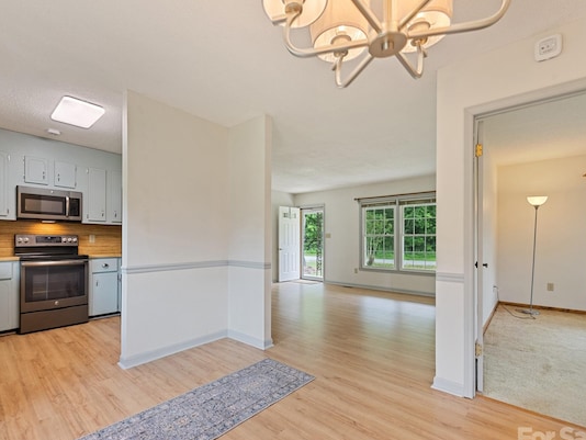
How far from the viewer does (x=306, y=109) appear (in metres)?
2.99

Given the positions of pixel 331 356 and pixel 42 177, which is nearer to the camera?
pixel 331 356

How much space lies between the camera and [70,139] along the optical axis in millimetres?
3746

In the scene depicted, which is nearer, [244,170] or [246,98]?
[246,98]

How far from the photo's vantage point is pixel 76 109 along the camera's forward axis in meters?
2.86

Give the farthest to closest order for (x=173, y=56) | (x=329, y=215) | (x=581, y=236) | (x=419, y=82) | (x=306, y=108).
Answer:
(x=329, y=215) > (x=581, y=236) > (x=306, y=108) > (x=419, y=82) > (x=173, y=56)

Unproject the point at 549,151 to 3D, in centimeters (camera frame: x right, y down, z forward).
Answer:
(370, -97, 445)

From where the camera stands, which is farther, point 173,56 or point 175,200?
point 175,200

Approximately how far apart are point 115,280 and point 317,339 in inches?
117

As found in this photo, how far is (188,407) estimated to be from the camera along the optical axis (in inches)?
74.7

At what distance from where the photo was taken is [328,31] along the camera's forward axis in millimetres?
1279

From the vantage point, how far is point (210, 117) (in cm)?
316

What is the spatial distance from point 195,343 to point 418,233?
4.98 meters

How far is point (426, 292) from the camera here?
5903 millimetres

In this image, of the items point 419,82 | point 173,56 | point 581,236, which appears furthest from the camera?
point 581,236

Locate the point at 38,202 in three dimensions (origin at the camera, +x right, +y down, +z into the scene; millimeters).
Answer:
(-3247, -218, 3586)

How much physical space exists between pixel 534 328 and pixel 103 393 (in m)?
4.79

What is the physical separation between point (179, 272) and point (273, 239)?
455 cm

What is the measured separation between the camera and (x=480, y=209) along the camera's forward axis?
7.73 ft

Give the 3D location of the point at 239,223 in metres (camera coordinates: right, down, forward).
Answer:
(-0.61, 0.04, 3.28)

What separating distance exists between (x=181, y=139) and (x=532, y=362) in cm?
397

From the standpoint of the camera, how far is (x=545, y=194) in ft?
16.1

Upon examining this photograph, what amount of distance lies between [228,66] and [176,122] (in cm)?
99
